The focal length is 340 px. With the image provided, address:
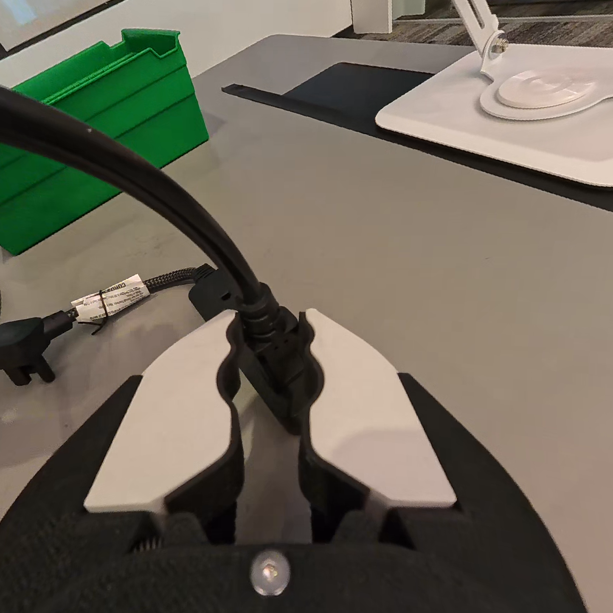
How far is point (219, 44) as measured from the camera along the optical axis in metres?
2.562

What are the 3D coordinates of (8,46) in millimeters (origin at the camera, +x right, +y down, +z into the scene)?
(-1736, -1496, 1950)

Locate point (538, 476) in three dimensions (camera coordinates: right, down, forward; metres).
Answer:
(0.089, 0.066, 0.136)

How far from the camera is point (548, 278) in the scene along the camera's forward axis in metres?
0.196

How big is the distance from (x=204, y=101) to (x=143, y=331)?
1.440ft

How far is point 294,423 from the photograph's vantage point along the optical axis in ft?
0.528

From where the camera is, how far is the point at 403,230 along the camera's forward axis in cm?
24.6

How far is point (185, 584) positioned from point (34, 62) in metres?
2.941

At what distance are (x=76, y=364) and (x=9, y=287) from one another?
0.560 feet

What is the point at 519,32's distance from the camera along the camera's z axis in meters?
2.270

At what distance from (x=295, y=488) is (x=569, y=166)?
0.856 ft

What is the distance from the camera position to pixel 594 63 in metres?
0.318

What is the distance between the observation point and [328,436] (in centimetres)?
7.5

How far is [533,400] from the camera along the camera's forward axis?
0.511 feet

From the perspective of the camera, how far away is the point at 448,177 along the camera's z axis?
10.73 inches

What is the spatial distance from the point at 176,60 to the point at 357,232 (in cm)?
28.3

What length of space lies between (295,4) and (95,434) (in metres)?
3.508

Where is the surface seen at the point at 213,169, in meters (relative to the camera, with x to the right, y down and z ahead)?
(-0.104, -0.148, 0.378)
